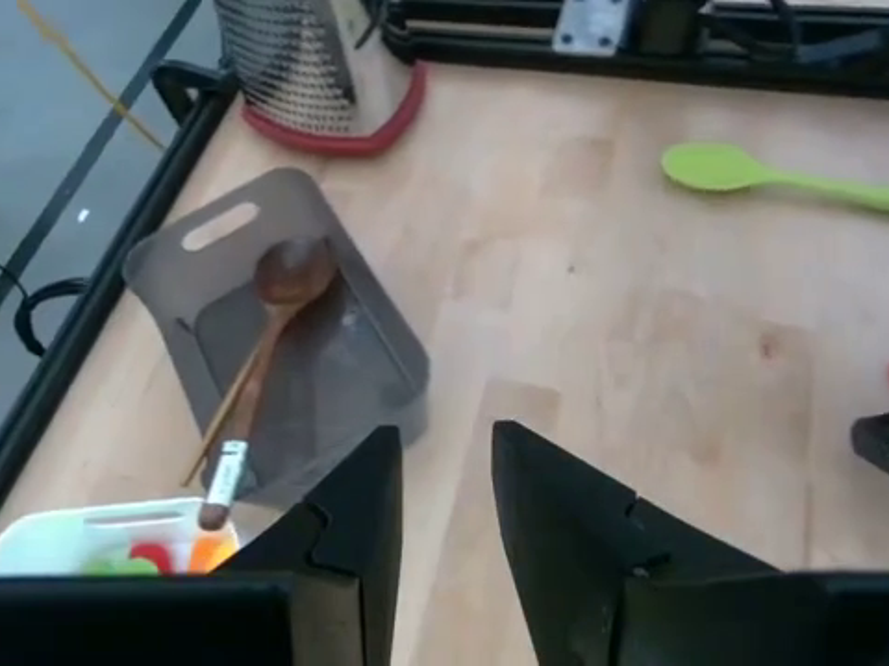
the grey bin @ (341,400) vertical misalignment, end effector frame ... 12.0 centimeters down
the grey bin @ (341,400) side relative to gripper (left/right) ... left
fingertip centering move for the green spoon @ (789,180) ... 26.5 centimeters to the right, 2.0 centimeters up
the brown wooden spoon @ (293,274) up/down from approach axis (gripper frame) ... 4.2 centimeters down
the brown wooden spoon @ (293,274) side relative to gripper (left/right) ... left
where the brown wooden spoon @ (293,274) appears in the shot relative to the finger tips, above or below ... above
